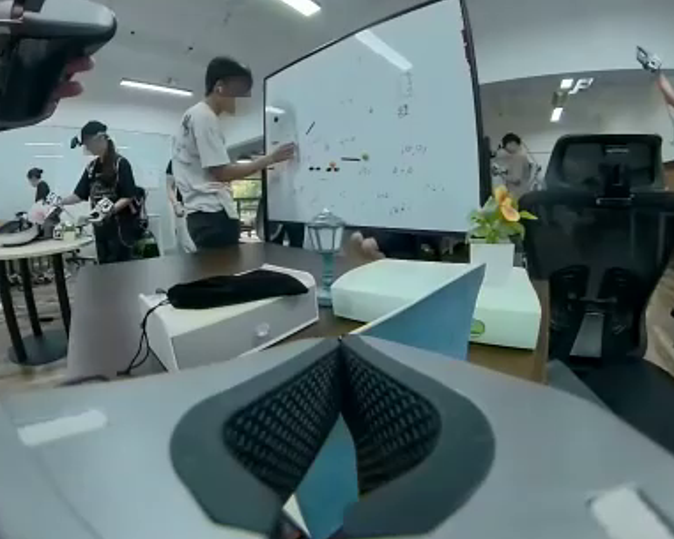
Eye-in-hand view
<question>What's the distance to the dark worktop @ <121, 280> from the camera position, in mm? Roughly is fine.</question>
<answer>roughly 682 mm</answer>
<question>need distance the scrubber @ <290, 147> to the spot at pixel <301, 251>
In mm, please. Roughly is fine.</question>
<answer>I can't find the scrubber in this picture.</answer>
<question>Is there a pale green box in view? (Y/N)</question>
<answer>Y</answer>
<question>How far off is the spot at pixel <197, 175> from whoever took this picture, in mm? Roughly is fine.</question>
<answer>roughly 1089 mm</answer>
<question>What's the distance from my viewpoint to the spot at pixel <253, 23>, in mm? Roughly is fine.</question>
<answer>roughly 2790 mm</answer>
